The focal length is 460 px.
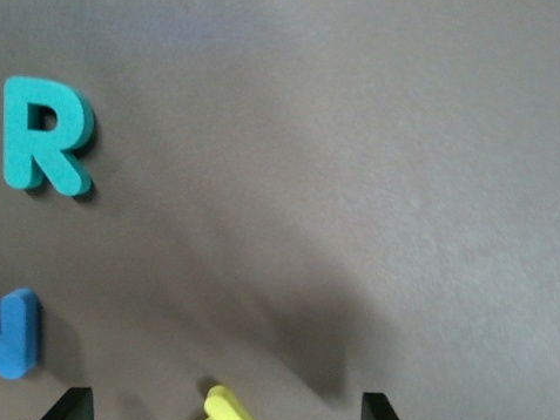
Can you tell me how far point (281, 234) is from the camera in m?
0.15

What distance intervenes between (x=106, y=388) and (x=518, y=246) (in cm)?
14.9

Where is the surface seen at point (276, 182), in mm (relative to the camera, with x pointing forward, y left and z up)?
(145, 1, 9)

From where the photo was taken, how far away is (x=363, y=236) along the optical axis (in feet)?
0.49

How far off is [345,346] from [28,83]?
0.13 meters

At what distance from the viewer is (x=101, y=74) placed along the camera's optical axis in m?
0.14

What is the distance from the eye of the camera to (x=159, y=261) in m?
0.15

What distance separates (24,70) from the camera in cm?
14.0

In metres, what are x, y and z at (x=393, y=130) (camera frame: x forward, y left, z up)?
(0.143, -0.035, 0.024)

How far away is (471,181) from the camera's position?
14.5cm

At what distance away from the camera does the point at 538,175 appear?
0.475 feet

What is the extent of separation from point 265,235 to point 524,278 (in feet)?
0.28

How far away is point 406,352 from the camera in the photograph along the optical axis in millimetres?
155

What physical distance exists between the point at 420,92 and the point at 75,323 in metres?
0.14

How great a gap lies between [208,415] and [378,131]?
0.11 meters

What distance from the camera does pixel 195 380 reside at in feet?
0.51

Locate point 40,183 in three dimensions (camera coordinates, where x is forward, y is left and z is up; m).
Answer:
(0.144, 0.078, 0.009)

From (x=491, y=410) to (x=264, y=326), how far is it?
8.5 centimetres
